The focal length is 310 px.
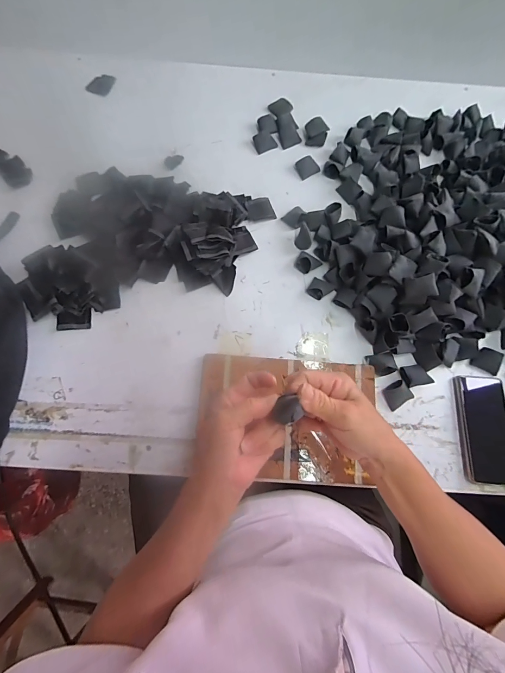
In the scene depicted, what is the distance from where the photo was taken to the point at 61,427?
0.475 meters

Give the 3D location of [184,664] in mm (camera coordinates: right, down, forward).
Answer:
(-45, 215, 205)

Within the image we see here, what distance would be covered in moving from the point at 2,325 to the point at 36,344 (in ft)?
0.182

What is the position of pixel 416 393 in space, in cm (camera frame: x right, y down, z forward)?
(27.2, 9.4, 51.8)

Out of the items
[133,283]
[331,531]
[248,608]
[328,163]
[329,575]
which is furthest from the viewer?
[328,163]

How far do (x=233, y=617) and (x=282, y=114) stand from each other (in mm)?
811

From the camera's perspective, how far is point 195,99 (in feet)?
2.388

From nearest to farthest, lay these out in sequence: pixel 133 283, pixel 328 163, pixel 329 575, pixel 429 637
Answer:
pixel 429 637
pixel 329 575
pixel 133 283
pixel 328 163

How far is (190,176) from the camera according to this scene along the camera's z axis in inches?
24.26

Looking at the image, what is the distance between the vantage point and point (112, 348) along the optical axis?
51.6 centimetres

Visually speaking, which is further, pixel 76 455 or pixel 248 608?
pixel 76 455

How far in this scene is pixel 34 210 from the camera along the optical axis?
0.581m

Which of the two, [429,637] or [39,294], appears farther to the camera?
[39,294]

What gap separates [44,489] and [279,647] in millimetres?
1134

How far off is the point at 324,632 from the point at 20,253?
64.6 cm

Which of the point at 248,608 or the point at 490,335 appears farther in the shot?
the point at 490,335

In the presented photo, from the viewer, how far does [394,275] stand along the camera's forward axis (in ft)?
1.568

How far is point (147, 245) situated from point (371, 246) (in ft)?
1.266

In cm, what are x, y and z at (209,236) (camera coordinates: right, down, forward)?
(-7.2, -16.8, 52.7)

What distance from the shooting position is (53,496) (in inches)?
42.09

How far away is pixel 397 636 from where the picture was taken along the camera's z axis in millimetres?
218

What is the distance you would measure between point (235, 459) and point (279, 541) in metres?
0.128

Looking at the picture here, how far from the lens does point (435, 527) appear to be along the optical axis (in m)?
0.294
